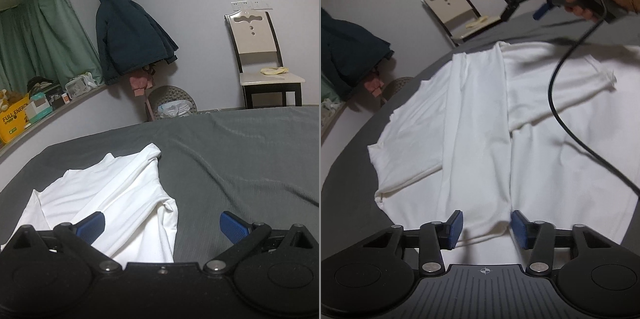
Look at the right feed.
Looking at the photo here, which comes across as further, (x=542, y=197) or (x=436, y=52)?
(x=436, y=52)

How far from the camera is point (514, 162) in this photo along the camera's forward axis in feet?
0.63

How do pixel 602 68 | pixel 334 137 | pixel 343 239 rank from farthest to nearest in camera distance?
pixel 334 137
pixel 343 239
pixel 602 68

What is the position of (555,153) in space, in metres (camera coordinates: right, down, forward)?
(0.078, -0.007, 0.180)

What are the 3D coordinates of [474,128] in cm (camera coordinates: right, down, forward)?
(-0.8, -4.4, 25.2)

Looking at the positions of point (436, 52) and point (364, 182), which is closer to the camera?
point (364, 182)

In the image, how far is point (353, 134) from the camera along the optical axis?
42.22 inches

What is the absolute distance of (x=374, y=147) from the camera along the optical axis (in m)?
0.40

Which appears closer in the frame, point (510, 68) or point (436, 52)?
point (510, 68)

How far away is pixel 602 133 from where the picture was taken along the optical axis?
16.3 cm

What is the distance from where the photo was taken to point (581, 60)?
9.20 inches

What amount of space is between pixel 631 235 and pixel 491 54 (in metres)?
0.43

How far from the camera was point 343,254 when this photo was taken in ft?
0.17

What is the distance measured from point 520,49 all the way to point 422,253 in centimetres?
41.0

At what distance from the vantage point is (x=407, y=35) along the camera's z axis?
1322 mm

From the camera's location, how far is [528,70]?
282 millimetres

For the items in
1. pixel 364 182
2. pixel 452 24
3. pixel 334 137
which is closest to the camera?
pixel 364 182

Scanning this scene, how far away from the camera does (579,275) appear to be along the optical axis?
4.6 centimetres

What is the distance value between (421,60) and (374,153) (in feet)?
5.00

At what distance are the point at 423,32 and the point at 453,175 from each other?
1.75m

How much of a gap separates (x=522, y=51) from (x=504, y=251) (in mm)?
368

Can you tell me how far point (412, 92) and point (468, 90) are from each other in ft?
0.99

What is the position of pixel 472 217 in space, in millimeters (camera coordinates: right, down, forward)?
(-8, 58, 177)
